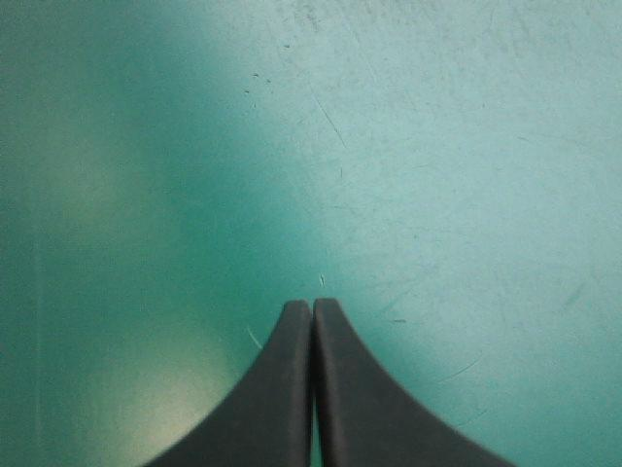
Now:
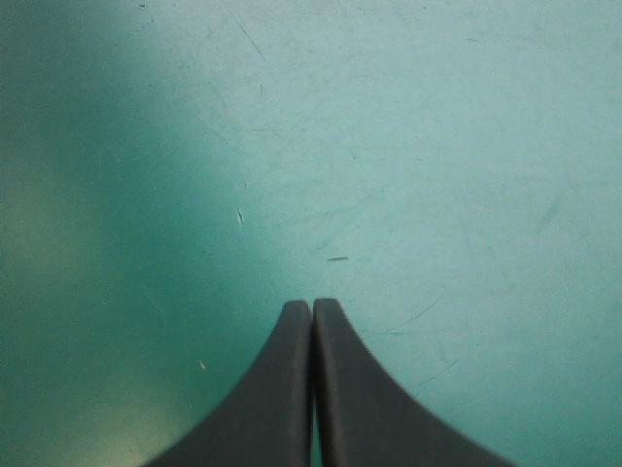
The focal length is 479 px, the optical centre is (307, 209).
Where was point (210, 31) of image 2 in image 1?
[301, 118]
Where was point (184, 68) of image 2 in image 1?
[279, 150]
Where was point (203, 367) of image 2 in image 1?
hidden
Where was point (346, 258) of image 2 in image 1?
[404, 321]
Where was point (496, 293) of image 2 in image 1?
[522, 360]
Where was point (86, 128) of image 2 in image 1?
[204, 197]
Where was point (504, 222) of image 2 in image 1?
[535, 302]
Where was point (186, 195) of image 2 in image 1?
[280, 258]
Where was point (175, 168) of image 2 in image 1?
[272, 235]
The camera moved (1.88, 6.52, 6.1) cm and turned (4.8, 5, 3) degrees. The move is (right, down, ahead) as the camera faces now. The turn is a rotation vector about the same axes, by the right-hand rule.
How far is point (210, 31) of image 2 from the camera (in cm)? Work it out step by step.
In image 1: (301, 118)
Lens distortion: small
Without the rotation = (301, 118) rotated by (-4.8, -5, -3) degrees = (256, 160)
Parallax in y = 160 - 31 = 129 px
Pixels from centre = 160 - 209 = -49 px
Depth = (focal length * move down - pixels from centre * move ahead) / parallax = (479 * 6.52 - (-49) * 6.1) / 129 = (3123.08 - (-298.9)) / 129 = 3421.98 / 129 = 26.5 cm
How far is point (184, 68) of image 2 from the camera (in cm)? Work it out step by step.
In image 1: (279, 150)
Lens distortion: small
Without the rotation = (279, 150) rotated by (-4.8, -5, -3) degrees = (235, 193)
Parallax in y = 193 - 68 = 125 px
Pixels from centre = 193 - 209 = -16 px
Depth = (focal length * move down - pixels from centre * move ahead) / parallax = (479 * 6.52 - (-16) * 6.1) / 125 = (3123.08 - (-97.6)) / 125 = 3220.68 / 125 = 25.8 cm
